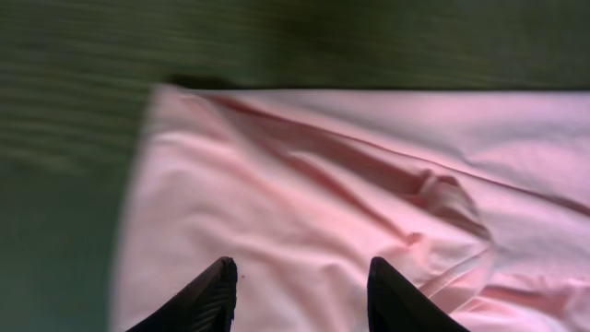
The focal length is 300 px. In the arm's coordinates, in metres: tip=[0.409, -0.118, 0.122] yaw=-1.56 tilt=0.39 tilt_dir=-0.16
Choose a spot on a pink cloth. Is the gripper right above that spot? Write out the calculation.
Pink cloth: pixel (301, 181)
Where the gripper would land: (283, 198)
Gap right in the image ≈ 0.013 m
Gap up in the image ≈ 0.014 m
Image right, in the arm's axes = (cos(yaw), sin(yaw)) = (cos(-1.56), sin(-1.56)) = (0.011, -1.000)
Image up, in the arm's axes = (-sin(yaw), cos(yaw)) = (1.000, 0.011)
Move = gap right * image right + gap up * image up = 0.013 * (0.011, -1.000) + 0.014 * (1.000, 0.011) = (0.014, -0.013) m
Goal = tip + move = (0.409, -0.118) + (0.014, -0.013) = (0.423, -0.131) m
Length of the move = sqrt(0.014^2 + (-0.013)^2) = 0.019 m
Lined up (within 0.02 m)? 0.019 < 0.02, so yes
